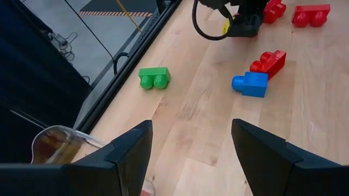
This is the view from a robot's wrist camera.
front-most of point x=117, y=46, point x=214, y=84 ... Point x=214, y=84
distance between the green block at x=154, y=77 and point x=214, y=84 ... 127mm
point x=143, y=26-point x=305, y=59 closer to camera ... Point x=305, y=59
real distance point x=298, y=157 to point x=117, y=46 ... 2313mm
point x=305, y=59 to point x=100, y=46 straight line ... 2309mm
